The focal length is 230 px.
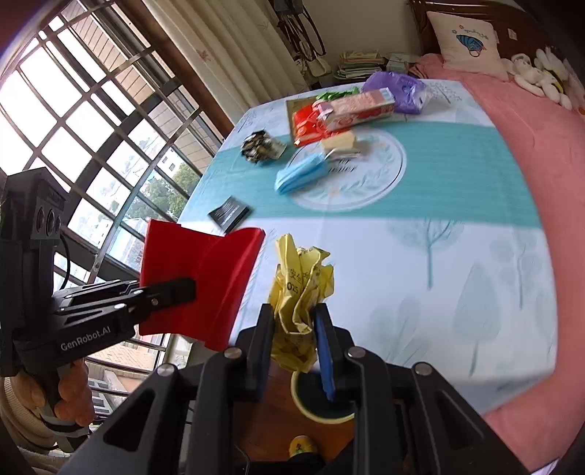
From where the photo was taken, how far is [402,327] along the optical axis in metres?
0.19

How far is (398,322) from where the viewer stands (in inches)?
7.74

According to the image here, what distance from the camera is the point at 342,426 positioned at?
65.1 cm

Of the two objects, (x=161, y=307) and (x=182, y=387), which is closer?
(x=182, y=387)

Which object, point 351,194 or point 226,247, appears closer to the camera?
point 226,247

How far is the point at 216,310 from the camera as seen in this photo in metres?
0.15

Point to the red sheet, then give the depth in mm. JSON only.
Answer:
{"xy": [205, 278], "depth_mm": 151}

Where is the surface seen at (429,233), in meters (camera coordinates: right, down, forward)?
(0.156, -0.021, 0.224)

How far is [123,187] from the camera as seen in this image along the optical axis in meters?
0.55

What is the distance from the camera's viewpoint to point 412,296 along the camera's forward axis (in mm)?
202

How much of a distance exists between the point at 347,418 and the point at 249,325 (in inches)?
18.76

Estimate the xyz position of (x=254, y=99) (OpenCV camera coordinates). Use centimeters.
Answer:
(-14.5, -56.7, 68.1)

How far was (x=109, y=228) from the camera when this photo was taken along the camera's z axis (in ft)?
1.70

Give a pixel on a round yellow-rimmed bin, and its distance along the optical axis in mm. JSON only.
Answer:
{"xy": [322, 406], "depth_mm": 600}

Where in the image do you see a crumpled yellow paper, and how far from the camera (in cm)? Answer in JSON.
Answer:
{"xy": [300, 289], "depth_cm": 11.8}

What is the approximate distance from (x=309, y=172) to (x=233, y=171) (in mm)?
209

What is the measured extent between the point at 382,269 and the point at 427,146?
0.23 metres

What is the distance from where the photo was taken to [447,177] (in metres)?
0.24

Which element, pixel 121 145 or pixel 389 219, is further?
pixel 121 145

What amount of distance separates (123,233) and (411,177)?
2.546ft
